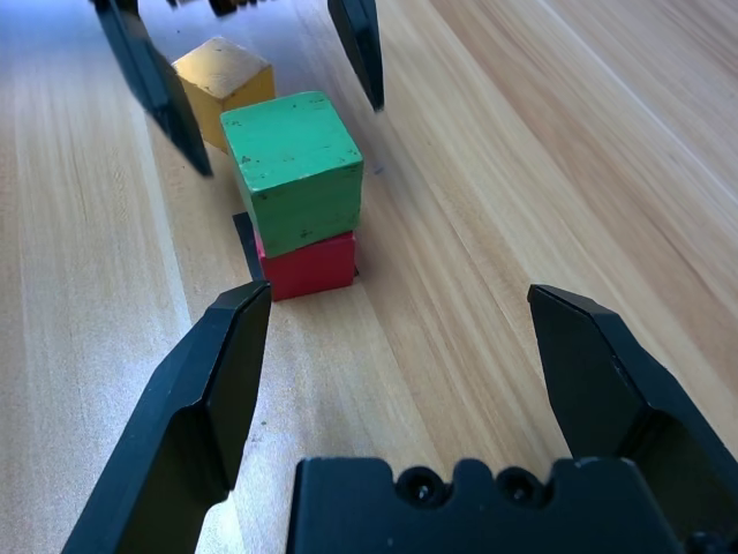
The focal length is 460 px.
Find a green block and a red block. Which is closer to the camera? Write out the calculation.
Green block: at (293, 167), depth ≈ 14.8 cm
Red block: at (307, 266), depth ≈ 19.2 cm
Depths: 14.8 < 19.2
Answer: green block
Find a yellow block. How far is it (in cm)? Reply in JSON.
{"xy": [224, 87], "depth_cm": 22.5}
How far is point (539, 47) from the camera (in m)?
0.320
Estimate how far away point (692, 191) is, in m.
0.260
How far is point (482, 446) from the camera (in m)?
0.183
